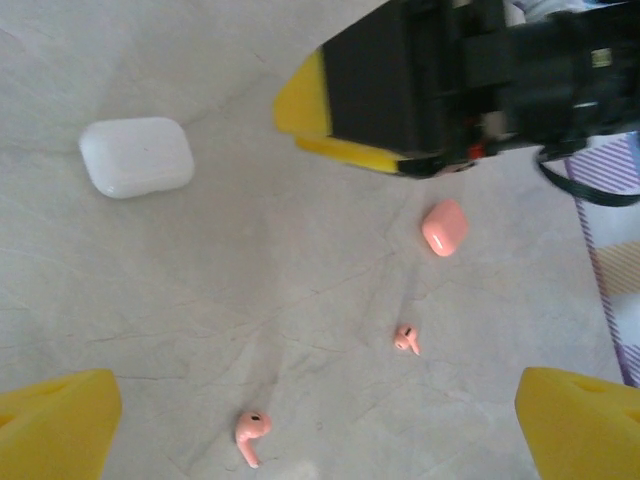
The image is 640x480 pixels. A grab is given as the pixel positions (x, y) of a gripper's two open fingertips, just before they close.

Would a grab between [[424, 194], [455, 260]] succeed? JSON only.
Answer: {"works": true}

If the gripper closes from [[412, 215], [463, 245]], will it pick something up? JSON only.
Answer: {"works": true}

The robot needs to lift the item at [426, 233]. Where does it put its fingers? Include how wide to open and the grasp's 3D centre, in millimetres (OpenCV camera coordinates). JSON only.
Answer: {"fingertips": [[417, 202], [460, 253]], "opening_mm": 77, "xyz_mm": [128, -13, 402]}

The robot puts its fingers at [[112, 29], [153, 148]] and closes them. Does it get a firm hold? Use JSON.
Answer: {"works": false, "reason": "finger_hits_object"}

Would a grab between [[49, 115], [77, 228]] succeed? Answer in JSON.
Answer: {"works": false, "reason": "slips"}

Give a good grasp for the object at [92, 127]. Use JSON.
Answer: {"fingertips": [[119, 110], [155, 211]]}

